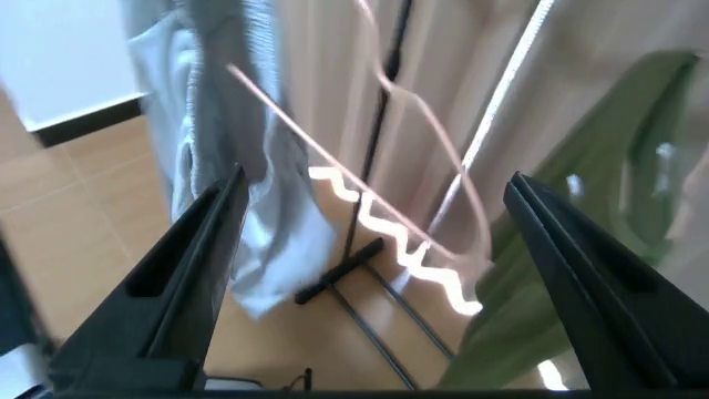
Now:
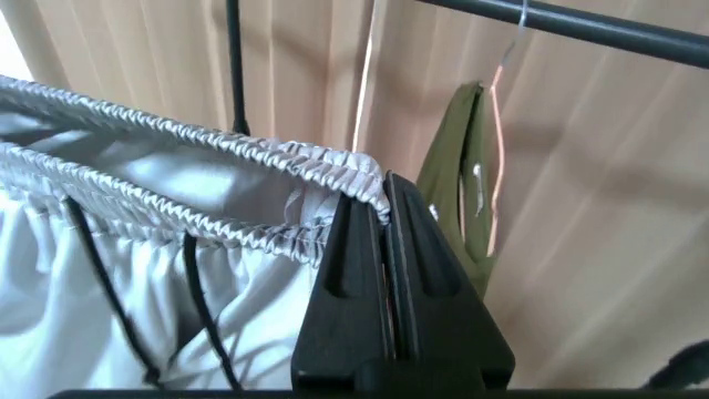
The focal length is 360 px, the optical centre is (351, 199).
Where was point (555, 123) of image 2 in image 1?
out of view
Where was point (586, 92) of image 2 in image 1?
out of view
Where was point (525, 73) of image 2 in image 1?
out of view
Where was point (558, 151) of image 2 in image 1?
out of view
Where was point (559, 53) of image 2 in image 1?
out of view
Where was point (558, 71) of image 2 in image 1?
out of view
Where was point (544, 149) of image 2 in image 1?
out of view
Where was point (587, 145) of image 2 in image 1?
out of view
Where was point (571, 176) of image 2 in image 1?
out of view
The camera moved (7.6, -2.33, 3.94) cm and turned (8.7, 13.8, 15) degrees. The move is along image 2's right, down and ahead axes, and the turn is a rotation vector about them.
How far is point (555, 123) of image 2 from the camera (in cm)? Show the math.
In image 1: out of view, so can't triangulate
Estimated depth ≈ 58.1 cm
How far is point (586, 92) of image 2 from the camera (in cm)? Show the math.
In image 1: out of view, so can't triangulate
Estimated depth ≈ 53.5 cm
